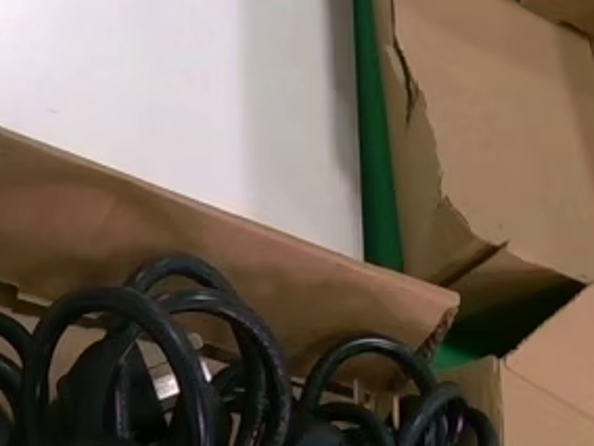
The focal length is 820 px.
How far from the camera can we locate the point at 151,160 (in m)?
0.331

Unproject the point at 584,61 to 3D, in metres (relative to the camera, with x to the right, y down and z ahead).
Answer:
(0.172, -0.095, 0.543)

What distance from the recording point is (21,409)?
220 millimetres

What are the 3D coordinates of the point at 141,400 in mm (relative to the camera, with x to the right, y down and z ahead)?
(-45, 52, 232)

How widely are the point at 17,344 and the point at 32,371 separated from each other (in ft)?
0.090

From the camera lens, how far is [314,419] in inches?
10.17

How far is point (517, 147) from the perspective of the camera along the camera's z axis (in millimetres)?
460

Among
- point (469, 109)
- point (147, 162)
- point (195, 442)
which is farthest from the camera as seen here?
point (469, 109)

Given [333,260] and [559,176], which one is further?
[559,176]

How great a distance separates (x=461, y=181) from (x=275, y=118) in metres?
0.101

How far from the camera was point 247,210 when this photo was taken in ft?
1.129

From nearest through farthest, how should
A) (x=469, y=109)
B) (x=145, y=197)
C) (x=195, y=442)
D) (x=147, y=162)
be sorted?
(x=195, y=442) → (x=145, y=197) → (x=147, y=162) → (x=469, y=109)

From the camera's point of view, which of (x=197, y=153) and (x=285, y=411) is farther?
(x=197, y=153)

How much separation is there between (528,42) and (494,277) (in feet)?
0.760

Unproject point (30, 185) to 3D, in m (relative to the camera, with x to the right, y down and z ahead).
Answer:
(-0.078, -0.011, 0.235)

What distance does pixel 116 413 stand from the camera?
20.2 centimetres

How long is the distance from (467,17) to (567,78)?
3.03 inches

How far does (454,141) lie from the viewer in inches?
16.98

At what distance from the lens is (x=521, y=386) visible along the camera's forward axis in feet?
1.026

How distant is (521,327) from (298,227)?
103 mm

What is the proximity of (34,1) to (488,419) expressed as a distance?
0.243 m

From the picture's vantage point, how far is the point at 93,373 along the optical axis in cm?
20.9

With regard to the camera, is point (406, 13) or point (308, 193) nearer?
point (308, 193)
